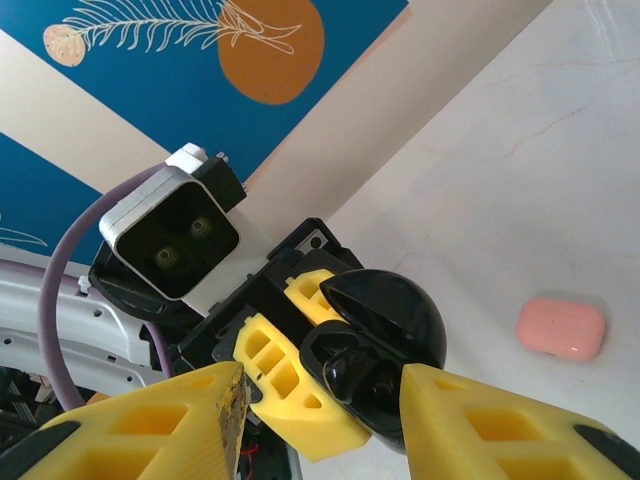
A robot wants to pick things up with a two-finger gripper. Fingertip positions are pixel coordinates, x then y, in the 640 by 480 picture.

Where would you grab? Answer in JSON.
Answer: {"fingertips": [[549, 370], [571, 294]]}

